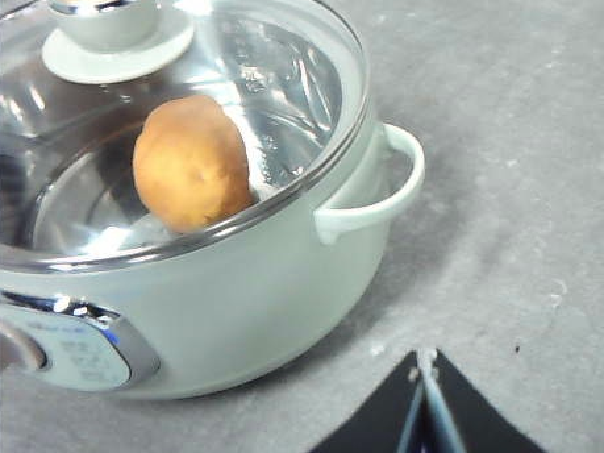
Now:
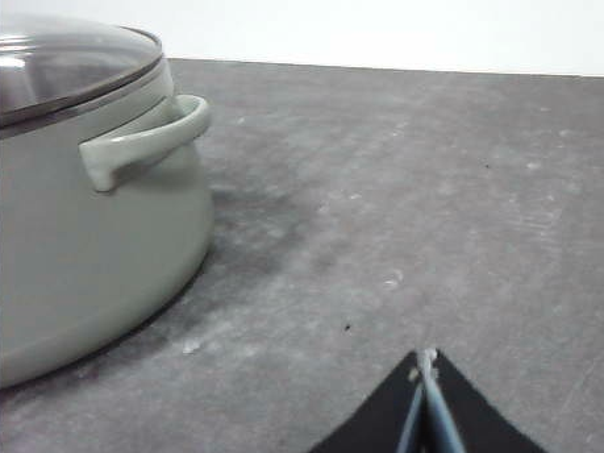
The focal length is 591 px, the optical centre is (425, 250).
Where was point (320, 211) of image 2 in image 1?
[478, 181]
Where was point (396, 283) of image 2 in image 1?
[561, 299]
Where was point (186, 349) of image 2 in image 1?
[373, 351]
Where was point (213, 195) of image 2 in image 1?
hidden
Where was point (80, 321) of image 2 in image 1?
[298, 343]
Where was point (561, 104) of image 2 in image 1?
out of view
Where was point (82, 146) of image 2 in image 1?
[316, 213]
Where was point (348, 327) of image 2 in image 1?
[517, 348]
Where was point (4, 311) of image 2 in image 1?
[244, 348]
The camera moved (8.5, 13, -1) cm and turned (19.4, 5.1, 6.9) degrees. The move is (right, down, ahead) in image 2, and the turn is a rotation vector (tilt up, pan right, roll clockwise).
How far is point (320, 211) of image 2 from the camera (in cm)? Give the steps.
Same point in image 1: (478, 181)
Lens distortion: small
Without the rotation = (478, 181) rotated by (-19.4, -5.1, -6.9) degrees = (429, 380)
Shift in y = 380 - 211 = 169 px
Pixels from centre = 380 - 250 = 130 px
Depth = (focal length * move down - pixels from centre * move ahead) / shift = (591 * 13 - 130 * (-1)) / 169 = (7683 - (-130)) / 169 = 7813 / 169 = 46.2 cm
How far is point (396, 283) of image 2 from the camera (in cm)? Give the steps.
Same point in image 1: (561, 299)
Lens distortion: small
Without the rotation = (561, 299) rotated by (-19.4, -5.1, -6.9) degrees = (533, 496)
Shift in y = 496 - 283 = 213 px
Pixels from centre = 496 - 250 = 246 px
Depth = (focal length * move down - pixels from centre * move ahead) / shift = (591 * 13 - 246 * (-1)) / 213 = (7683 - (-246)) / 213 = 7929 / 213 = 37.2 cm
